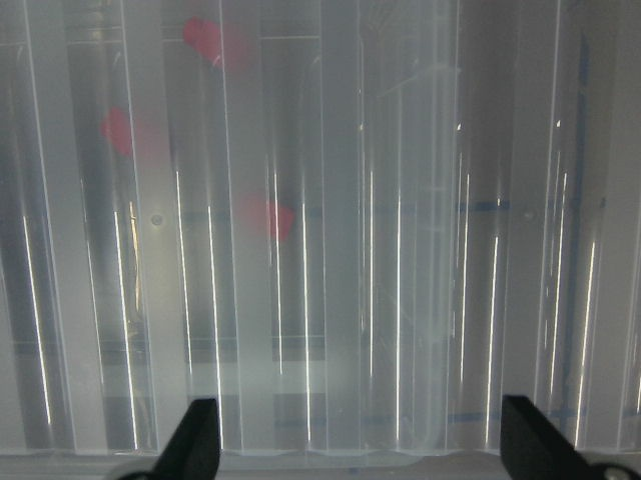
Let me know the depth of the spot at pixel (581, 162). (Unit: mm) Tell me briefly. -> The z-distance from the camera to the spot at pixel (581, 162) is 474 mm.
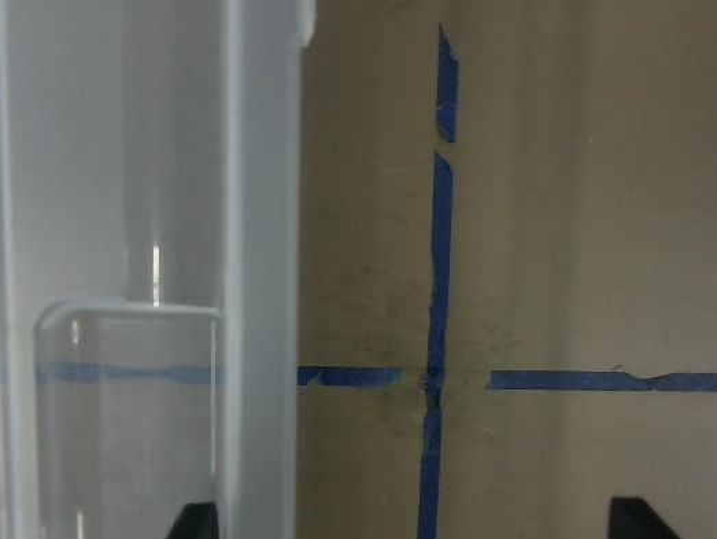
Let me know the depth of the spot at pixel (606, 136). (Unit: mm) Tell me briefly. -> The z-distance from the camera to the spot at pixel (606, 136) is 314 mm.
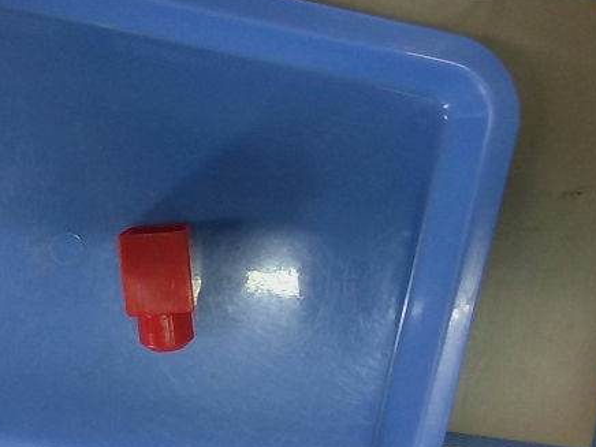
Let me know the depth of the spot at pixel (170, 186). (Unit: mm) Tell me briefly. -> The z-distance from the camera to the spot at pixel (170, 186) is 307 mm.
